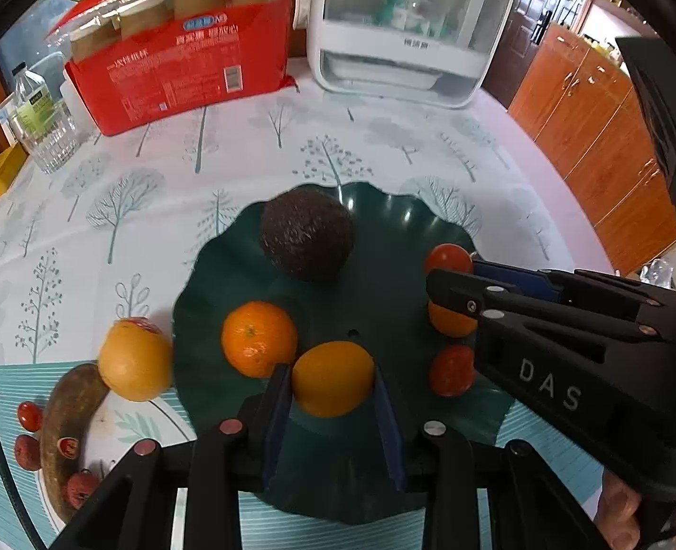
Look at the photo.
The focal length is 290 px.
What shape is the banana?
The banana is long and slightly curved.
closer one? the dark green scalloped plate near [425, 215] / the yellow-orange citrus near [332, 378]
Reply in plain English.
I'd say the yellow-orange citrus.
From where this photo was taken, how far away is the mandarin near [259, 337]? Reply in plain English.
I'd estimate 15.4 centimetres.
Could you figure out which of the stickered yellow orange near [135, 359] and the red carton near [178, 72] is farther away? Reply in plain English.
The red carton.
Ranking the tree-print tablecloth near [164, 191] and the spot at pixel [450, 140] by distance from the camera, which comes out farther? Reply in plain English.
The spot at pixel [450, 140], by depth.
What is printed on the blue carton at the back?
The carton at the back is red, not blue, and has white Chinese writing and a barcode on it.
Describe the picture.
A black gripper holds a round orange fruit over a dark green wavy-edged plate with other fruit, on a table covered with a tree-patterned cloth.
